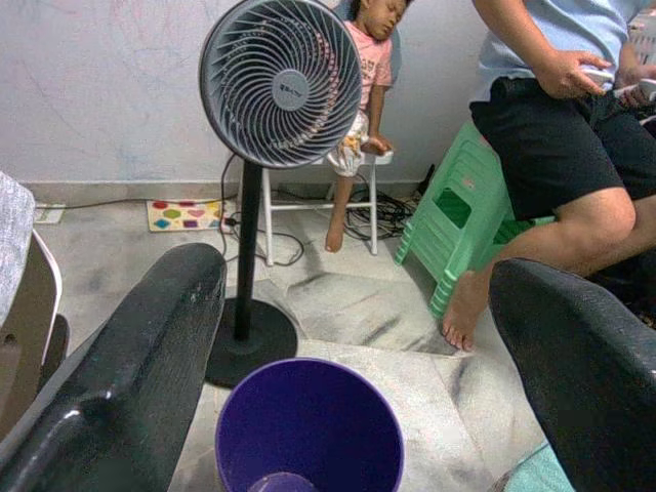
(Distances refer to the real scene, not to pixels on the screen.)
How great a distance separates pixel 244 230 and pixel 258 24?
0.40 m

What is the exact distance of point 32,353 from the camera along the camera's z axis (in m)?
0.36

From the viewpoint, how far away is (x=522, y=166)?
1.00 meters

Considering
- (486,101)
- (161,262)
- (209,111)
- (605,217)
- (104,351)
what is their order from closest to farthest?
(104,351) < (161,262) < (209,111) < (605,217) < (486,101)

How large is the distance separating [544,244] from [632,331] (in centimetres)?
97.7

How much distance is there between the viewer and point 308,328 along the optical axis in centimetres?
113.8

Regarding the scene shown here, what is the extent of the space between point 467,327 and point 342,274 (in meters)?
0.41

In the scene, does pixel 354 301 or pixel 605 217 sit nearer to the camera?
pixel 605 217

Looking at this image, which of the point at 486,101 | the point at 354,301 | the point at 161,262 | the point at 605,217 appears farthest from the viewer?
the point at 354,301

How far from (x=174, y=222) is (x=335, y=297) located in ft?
1.95

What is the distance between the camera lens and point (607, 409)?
64 millimetres

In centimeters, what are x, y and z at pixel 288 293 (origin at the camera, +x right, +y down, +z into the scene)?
(-12.6, 13.6, 123.2)

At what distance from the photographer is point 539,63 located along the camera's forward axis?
92.6 cm

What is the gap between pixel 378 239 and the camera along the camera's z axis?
5.098ft

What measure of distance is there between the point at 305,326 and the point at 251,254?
332 millimetres

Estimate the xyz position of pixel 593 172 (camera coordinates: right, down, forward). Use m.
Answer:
(0.571, -0.163, 0.900)

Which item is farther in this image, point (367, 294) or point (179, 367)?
point (367, 294)

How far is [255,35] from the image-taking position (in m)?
0.59

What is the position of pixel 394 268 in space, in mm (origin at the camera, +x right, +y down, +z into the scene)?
(216, 70, 1437)

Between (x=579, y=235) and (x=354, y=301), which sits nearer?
(x=579, y=235)

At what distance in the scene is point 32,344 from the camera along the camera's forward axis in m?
0.35

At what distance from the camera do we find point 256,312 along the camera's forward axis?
3.663 feet

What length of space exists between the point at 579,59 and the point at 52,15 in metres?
1.31
